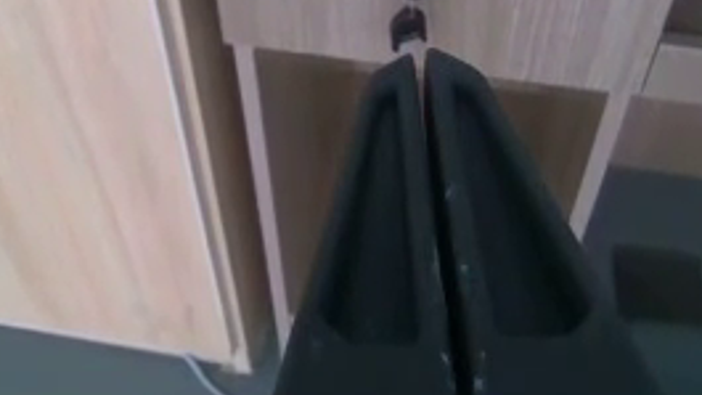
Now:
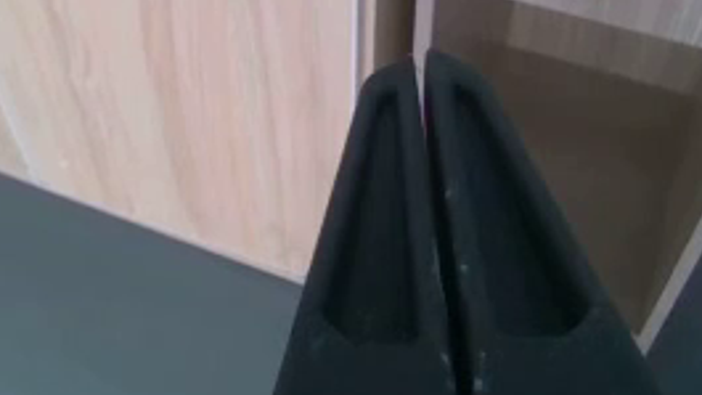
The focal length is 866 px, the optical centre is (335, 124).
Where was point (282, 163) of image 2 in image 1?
[129, 246]
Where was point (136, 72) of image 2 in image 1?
out of view
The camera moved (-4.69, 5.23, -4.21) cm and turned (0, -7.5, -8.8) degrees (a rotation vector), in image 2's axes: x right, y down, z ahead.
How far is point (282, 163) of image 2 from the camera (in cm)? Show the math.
In image 1: (129, 246)
Lens distortion: small
Corrected for the turn = (129, 246) rotated by (0, 7.5, 8.8) degrees = (230, 220)
Disparity in y = 220 - 163 = 57 px
Pixels from centre = 220 - 124 = 96 px
Depth = (focal length * move down - pixels from centre * move ahead) / disparity = (866 * 5.23 - 96 * (-4.21)) / 57 = (4529.18 - (-404.16)) / 57 = 4933.34 / 57 = 86.5 cm
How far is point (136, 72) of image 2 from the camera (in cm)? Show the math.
In image 1: out of view, so can't triangulate
Depth by eye ~ 83.4 cm
